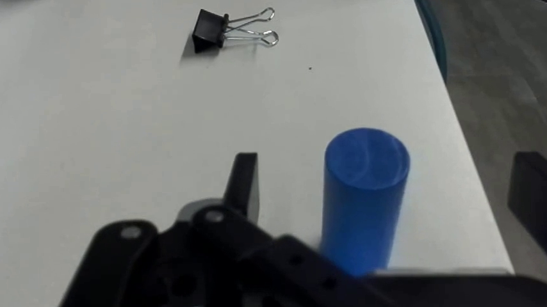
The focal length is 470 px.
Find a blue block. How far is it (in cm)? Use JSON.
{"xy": [365, 204], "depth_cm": 15.8}
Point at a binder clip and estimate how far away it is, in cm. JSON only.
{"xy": [209, 31], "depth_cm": 32.0}
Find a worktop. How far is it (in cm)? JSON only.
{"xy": [97, 142], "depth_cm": 26.0}
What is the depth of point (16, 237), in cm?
21.6
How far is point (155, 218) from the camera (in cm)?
22.1
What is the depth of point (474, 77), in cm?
176.5
